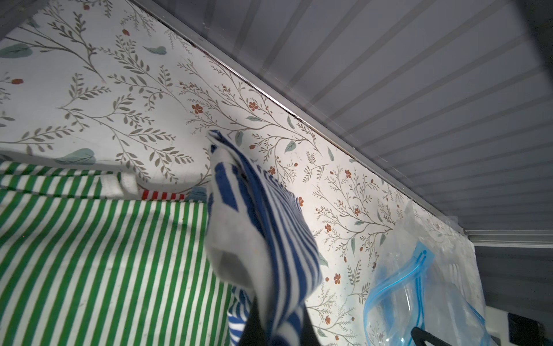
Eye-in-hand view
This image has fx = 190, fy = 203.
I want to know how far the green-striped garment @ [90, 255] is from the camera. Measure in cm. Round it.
Around 16 cm.
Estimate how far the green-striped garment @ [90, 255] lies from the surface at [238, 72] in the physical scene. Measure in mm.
Around 305 mm, point to point.
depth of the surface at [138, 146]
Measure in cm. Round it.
It's about 23 cm away.
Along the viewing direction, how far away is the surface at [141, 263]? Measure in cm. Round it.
Estimated at 17 cm.
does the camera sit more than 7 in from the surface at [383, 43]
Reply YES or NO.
YES
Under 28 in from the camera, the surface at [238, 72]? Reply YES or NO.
YES
